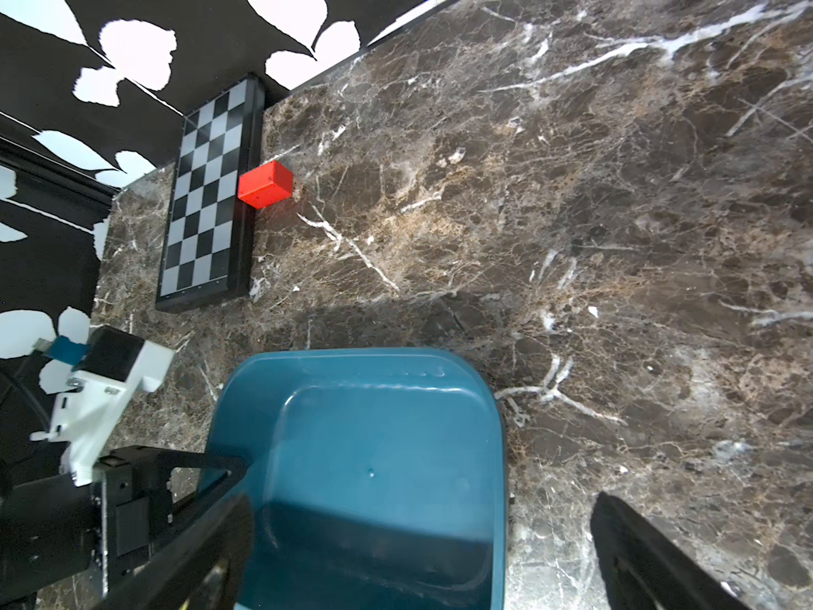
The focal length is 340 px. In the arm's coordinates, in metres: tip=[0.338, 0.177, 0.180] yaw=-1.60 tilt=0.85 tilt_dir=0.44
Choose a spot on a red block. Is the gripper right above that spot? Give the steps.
Red block: pixel (263, 184)
Where the gripper would land: (530, 453)
Error right in the image ≈ -0.267 m
Error up in the image ≈ 0.256 m
Image right, in the arm's axes = (cos(yaw), sin(yaw)) = (cos(-1.60), sin(-1.60)) = (-0.029, -1.000)
Image up, in the arm's axes = (-sin(yaw), cos(yaw)) = (1.000, -0.029)
Move = error right · image right + error up · image up = -0.267 · (-0.029, -1.000) + 0.256 · (1.000, -0.029) = (0.264, 0.260) m
Target = tip + move = (0.338, 0.177) + (0.264, 0.260) = (0.602, 0.437) m
Distance to move = √(0.264² + 0.260²) = 0.371 m
Lined up (within 0.02 m)? 0.371 ≥ 0.02, so no
